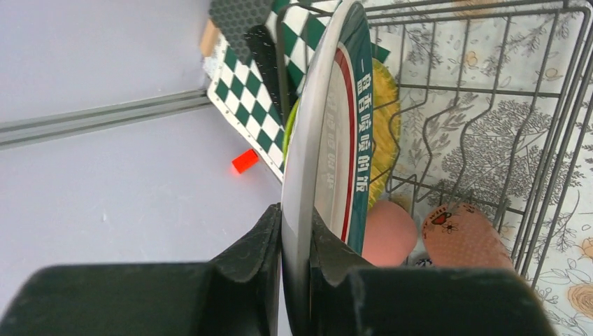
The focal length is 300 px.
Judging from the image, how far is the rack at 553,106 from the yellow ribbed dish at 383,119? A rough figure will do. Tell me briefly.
145 mm or so.
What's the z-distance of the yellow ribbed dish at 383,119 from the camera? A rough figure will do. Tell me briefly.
Somewhere near 327 mm.
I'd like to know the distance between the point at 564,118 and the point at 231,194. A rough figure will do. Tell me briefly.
Around 510 mm, point to point.
